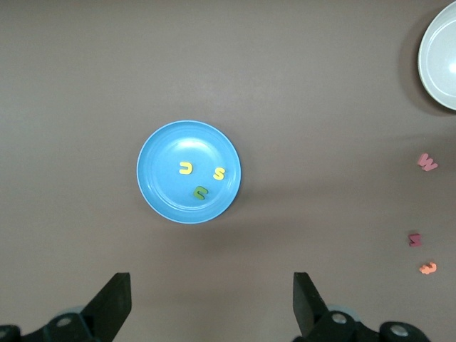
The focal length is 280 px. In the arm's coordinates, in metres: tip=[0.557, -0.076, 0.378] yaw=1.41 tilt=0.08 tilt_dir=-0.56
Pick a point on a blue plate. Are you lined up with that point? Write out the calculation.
Blue plate: pixel (184, 196)
Going straight down, the gripper lands at: (231, 174)
Error right in the image ≈ -0.094 m
Error up in the image ≈ -0.042 m
Image right, in the arm's axes = (cos(yaw), sin(yaw)) = (cos(1.41), sin(1.41)) = (0.160, 0.987)
Image up, in the arm's axes = (-sin(yaw), cos(yaw)) = (-0.987, 0.160)
Move = error right × image right + error up × image up = -0.094 × (0.160, 0.987) + (-0.042) × (-0.987, 0.160) = (0.026, -0.099) m
New position = tip + move = (0.557, -0.076) + (0.026, -0.099) = (0.583, -0.175) m
Length of the move = √(0.026² + (-0.099)²) = 0.102 m
Lined up (within 0.02 m)? 0.102 ≥ 0.02, so no
